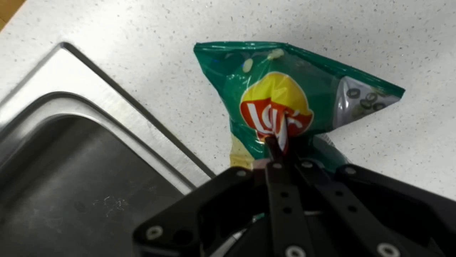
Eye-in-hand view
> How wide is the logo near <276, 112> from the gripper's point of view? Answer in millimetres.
35 mm
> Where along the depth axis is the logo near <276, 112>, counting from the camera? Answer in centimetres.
14.1 cm
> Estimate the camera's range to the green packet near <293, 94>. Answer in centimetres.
13.8 cm
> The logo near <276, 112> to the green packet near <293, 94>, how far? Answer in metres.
0.014 m
